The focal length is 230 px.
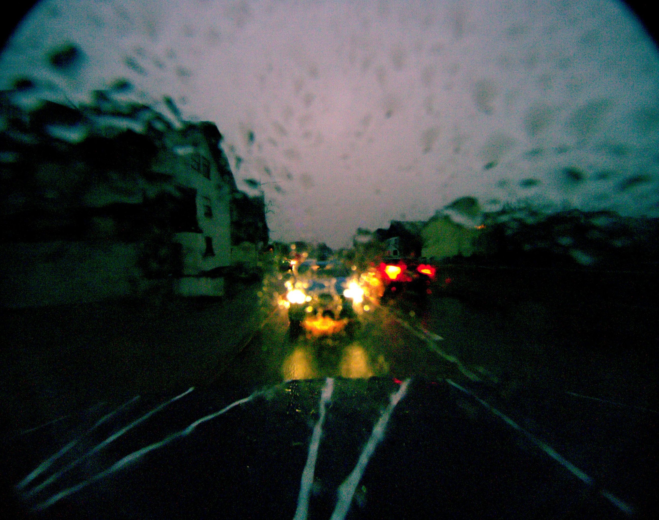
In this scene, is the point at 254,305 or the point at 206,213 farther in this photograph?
the point at 206,213

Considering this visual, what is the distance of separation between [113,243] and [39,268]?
240cm

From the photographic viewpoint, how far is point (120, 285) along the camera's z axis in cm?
793

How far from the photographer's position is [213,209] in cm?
1755

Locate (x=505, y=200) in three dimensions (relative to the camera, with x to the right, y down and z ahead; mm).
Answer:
(24410, -8659, 32306)

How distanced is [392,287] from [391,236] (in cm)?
5498

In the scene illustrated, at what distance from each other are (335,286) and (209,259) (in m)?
14.0

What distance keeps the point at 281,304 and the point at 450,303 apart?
6.44 metres

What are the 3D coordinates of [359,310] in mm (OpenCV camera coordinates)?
(689, 1133, 5507)

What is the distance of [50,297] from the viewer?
304 inches

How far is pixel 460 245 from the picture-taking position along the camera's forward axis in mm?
36526

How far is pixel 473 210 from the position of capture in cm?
3664

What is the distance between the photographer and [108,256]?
7.86 meters

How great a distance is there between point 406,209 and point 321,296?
57073mm

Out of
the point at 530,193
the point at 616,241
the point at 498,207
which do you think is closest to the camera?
the point at 530,193

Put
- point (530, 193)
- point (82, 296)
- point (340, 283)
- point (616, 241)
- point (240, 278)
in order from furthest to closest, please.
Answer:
point (616, 241)
point (530, 193)
point (240, 278)
point (82, 296)
point (340, 283)

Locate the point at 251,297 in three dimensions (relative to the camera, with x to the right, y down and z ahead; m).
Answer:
(-3.47, 1.56, 10.17)

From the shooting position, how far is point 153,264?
8.95m

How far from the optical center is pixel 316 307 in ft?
16.6

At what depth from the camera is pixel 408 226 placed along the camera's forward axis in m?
56.7

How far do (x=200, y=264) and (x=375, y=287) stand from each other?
11.8m

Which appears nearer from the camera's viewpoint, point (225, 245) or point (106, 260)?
point (106, 260)

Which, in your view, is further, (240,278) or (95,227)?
(240,278)
